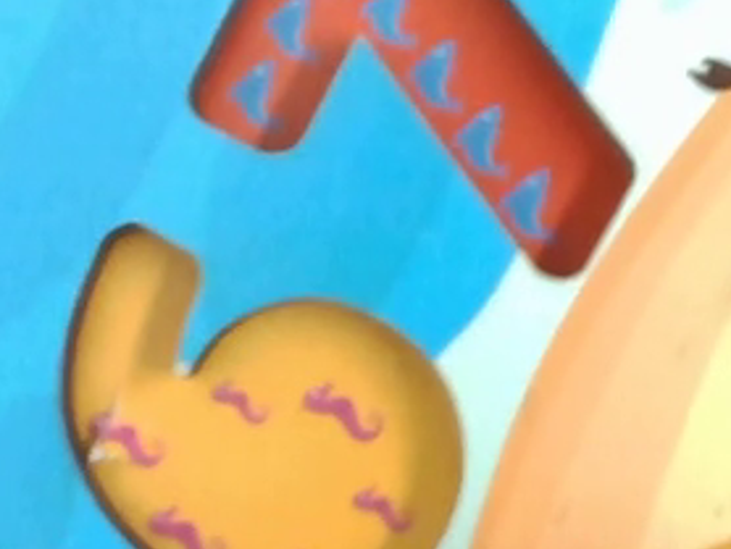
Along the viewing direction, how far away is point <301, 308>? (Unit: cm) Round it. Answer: 13 centimeters
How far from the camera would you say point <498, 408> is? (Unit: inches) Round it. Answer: 5 inches
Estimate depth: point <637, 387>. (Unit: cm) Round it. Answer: 12 centimeters
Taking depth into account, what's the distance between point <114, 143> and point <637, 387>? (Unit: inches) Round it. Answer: 2 inches
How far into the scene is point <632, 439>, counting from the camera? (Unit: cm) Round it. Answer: 12 centimeters
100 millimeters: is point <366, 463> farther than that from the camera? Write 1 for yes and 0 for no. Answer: 1
